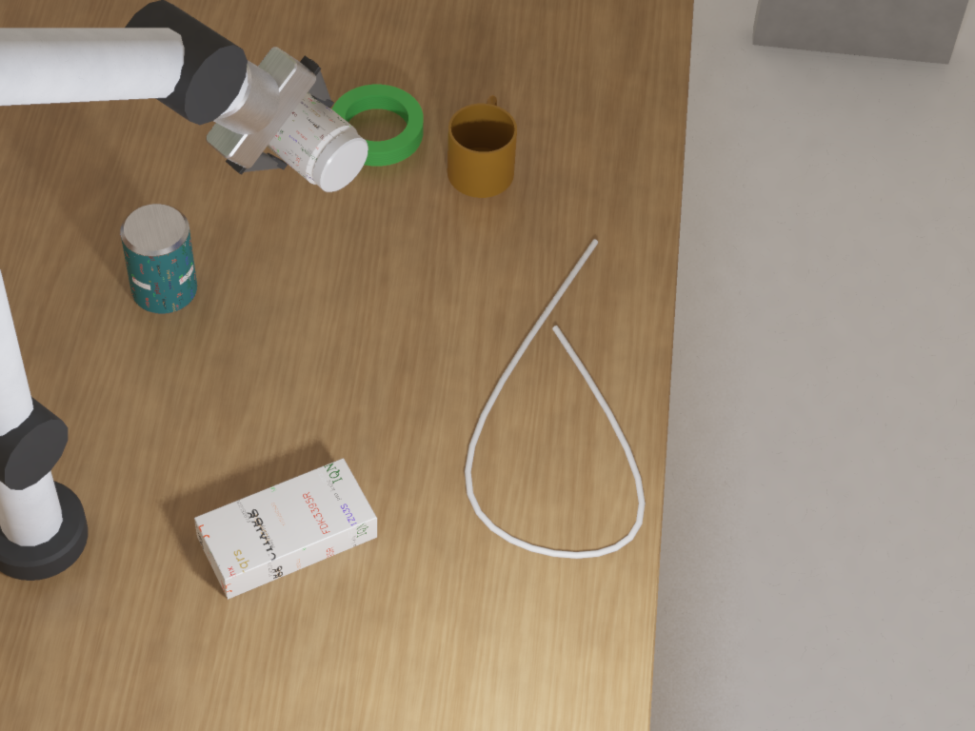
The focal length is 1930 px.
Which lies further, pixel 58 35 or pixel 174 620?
pixel 174 620

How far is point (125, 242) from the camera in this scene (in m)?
2.082

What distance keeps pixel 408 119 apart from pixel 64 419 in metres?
0.559

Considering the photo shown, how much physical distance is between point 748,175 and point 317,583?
1.685m

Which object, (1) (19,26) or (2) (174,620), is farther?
(1) (19,26)

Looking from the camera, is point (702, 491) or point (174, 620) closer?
point (174, 620)

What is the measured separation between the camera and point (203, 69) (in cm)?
168.9

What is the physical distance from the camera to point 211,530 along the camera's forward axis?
195.2cm

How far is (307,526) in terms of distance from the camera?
195.9 centimetres

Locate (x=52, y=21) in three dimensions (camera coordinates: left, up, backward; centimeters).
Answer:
(54.6, 43.2, -242.7)

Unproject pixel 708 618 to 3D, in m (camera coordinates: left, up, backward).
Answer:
(-0.331, -0.378, -2.894)

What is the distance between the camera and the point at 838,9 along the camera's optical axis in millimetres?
3517

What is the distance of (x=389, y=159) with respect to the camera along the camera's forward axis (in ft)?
7.535

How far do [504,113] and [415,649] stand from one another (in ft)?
2.209

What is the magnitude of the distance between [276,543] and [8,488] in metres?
0.271

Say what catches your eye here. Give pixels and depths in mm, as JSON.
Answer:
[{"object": "mug", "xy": [482, 149], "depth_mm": 2318}]

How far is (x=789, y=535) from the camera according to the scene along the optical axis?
2985mm

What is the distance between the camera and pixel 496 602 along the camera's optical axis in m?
1.959
